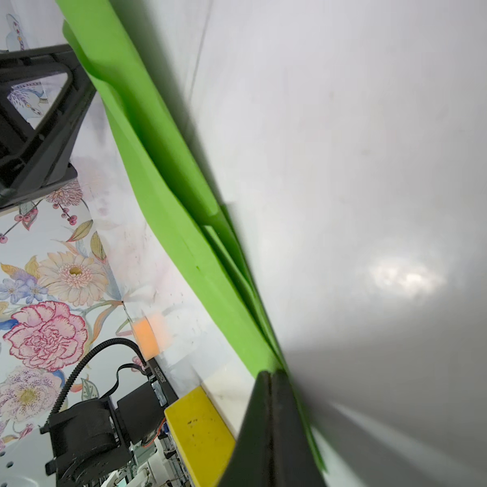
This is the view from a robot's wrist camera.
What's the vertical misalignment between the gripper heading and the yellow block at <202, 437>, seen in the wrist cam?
11.1 centimeters down

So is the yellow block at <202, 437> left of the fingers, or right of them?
Left

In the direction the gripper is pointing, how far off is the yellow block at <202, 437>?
4.3 centimeters

